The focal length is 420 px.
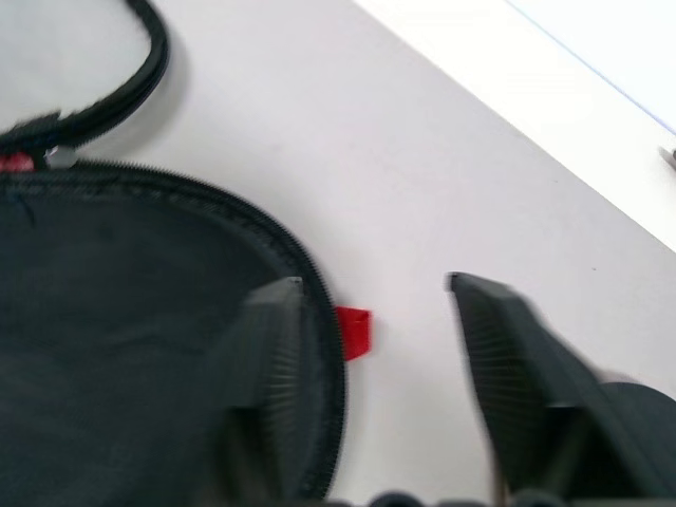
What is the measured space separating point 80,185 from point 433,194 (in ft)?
0.599

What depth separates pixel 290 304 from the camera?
86 mm

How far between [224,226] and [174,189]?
29mm

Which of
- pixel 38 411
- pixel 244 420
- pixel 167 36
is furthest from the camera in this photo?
pixel 167 36

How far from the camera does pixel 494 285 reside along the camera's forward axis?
0.297 ft

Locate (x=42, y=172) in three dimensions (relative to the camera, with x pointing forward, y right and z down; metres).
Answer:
(0.179, -0.126, -0.035)

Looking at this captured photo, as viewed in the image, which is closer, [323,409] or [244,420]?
[244,420]

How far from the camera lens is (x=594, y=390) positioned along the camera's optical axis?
2.58 inches

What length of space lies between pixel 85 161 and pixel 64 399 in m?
0.101

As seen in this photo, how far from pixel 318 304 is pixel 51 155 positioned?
13.7cm

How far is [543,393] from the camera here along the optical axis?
0.064 metres

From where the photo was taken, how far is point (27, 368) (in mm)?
155

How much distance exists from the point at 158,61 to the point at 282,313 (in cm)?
20.9

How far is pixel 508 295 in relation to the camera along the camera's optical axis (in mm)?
84

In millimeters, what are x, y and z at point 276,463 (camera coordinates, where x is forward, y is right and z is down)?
(69, -9, 35)

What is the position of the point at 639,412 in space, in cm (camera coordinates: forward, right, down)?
(6.5, 4.8, 2.5)

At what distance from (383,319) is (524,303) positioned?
121 millimetres

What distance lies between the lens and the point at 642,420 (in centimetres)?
6.4

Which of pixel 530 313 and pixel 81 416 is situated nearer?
pixel 530 313

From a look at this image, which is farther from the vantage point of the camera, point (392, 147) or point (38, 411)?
point (392, 147)

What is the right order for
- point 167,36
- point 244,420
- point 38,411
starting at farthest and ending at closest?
1. point 167,36
2. point 38,411
3. point 244,420

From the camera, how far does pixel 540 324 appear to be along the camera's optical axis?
0.076 meters

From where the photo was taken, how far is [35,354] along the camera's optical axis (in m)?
0.157
